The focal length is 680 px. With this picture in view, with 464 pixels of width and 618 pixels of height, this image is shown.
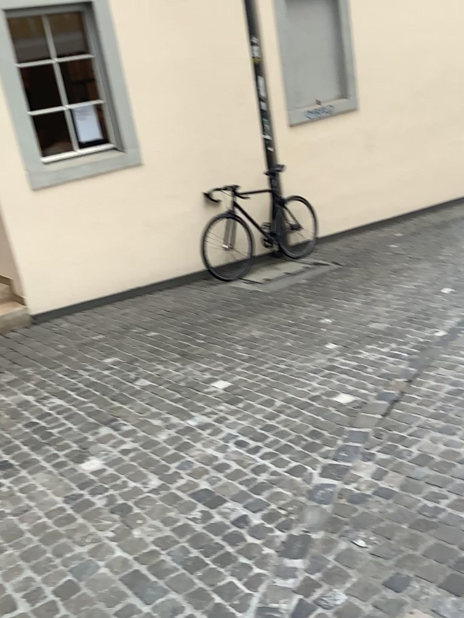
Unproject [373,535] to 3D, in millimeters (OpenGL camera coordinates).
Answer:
(530, -851, -2543)

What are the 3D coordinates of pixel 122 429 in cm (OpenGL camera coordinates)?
(-60, -66, -372)

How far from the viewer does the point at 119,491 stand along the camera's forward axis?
10.1 ft

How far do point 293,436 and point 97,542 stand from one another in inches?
45.0

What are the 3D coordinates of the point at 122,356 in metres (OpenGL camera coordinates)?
(-0.78, -0.34, -4.87)

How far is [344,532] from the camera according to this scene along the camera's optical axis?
8.50 ft

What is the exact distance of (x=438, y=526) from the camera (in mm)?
2534

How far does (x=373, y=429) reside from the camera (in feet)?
11.1

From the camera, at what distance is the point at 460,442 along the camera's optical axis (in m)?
3.13

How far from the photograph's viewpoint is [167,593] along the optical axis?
2370mm

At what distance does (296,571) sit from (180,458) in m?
1.06

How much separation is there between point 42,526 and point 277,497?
100 centimetres

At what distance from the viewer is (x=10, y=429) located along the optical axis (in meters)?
3.89

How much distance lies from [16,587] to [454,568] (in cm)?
156

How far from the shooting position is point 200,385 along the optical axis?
421 centimetres

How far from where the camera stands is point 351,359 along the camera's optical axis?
4.35 metres
